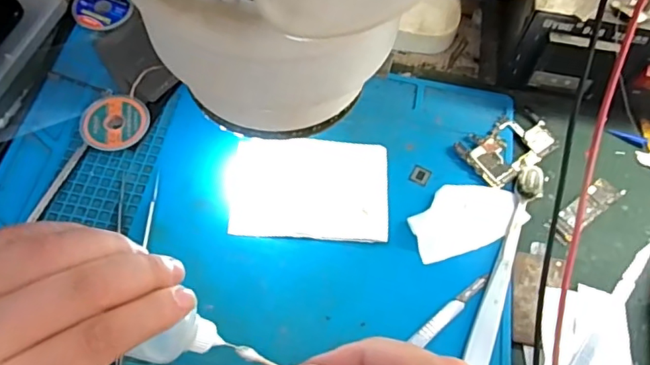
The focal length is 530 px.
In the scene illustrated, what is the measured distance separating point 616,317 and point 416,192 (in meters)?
0.150

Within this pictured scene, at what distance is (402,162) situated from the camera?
0.384 meters

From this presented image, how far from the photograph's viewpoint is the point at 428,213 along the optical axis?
358mm

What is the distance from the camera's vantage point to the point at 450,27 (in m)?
0.421

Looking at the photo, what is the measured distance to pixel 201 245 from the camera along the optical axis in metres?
0.343

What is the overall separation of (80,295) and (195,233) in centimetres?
14.4

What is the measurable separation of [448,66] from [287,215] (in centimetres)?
18.9

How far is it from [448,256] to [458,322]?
4.3 cm

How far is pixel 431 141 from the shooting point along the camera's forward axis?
1.285 feet

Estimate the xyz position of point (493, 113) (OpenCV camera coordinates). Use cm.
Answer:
(12.9, -5.3, 40.3)

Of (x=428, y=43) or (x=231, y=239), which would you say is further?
(x=428, y=43)

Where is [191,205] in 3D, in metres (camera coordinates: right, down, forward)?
(-0.089, 0.016, 0.355)

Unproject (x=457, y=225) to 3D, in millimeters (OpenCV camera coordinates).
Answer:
(89, 29, 352)

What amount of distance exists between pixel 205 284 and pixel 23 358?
14.7cm

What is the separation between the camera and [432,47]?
423 millimetres

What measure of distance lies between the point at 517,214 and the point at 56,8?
0.381m

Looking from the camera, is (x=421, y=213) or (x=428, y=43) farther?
(x=428, y=43)

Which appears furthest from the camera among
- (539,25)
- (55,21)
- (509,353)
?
(55,21)

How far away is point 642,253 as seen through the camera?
0.358 m

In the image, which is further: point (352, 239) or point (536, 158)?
point (536, 158)

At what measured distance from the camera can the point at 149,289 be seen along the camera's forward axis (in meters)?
0.223

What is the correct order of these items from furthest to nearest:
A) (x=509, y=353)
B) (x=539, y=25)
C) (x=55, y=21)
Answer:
(x=55, y=21) > (x=539, y=25) > (x=509, y=353)

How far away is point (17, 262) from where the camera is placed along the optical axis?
0.199 metres
